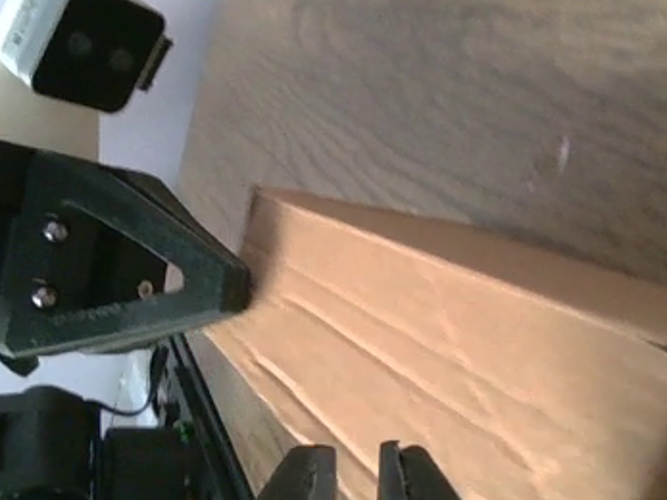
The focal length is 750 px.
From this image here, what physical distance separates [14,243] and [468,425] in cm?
17.3

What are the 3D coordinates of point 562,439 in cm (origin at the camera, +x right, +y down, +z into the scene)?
(3.3, 2.7, 10.8)

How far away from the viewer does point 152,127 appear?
74.8 cm

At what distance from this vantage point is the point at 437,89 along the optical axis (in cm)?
32.6

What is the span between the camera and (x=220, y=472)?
0.500 meters

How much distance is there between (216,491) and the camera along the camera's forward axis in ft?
1.610

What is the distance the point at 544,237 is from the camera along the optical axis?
255 mm

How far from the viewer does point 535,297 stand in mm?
121

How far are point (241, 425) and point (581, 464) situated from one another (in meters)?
0.413

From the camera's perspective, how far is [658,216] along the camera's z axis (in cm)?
21.3

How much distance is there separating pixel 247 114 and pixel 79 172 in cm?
33.2

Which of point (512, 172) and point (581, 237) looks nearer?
point (581, 237)

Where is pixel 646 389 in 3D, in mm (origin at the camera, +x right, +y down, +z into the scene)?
(42, 18, 99)

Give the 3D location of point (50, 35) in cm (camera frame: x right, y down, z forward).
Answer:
(-9.0, -6.9, 23.7)

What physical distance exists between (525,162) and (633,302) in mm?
132

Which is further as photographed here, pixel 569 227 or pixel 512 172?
pixel 512 172

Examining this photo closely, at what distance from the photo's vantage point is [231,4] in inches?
24.84

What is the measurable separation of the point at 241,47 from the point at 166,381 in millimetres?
283

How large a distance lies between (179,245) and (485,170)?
0.126 m

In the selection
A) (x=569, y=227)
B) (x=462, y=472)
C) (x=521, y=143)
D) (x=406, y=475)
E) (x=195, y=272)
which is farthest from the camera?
(x=521, y=143)

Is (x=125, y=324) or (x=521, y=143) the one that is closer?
(x=125, y=324)

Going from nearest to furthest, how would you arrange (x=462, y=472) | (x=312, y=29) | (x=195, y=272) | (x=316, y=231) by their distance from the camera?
1. (x=462, y=472)
2. (x=316, y=231)
3. (x=195, y=272)
4. (x=312, y=29)

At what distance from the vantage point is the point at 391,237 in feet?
0.555
